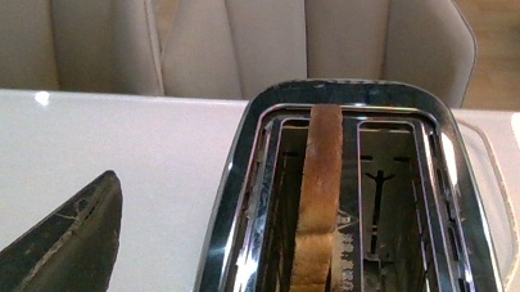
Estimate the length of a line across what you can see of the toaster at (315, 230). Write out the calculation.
Real size ≈ 15.2 cm
Edge pixels: (208, 230), (488, 230)
Size in pixels = 488 - 208 = 280 px
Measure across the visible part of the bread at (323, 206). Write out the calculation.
Real size ≈ 1.8 cm
Edge pixels: (300, 203), (337, 208)
Size in pixels = √((337 - 300)² + (208 - 203)²) = 37 px
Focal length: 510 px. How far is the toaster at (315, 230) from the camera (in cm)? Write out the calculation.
Depth = focal length · real size / size in pixels = 510 · 15.2 / 280 = 27.7 cm
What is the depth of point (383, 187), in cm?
38.2
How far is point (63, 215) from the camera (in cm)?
8.3
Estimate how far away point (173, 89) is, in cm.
75.2
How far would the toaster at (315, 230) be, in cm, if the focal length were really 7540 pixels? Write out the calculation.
Depth = focal length · real size / size in pixels = 7540 · 15.2 / 280 = 409.3 cm
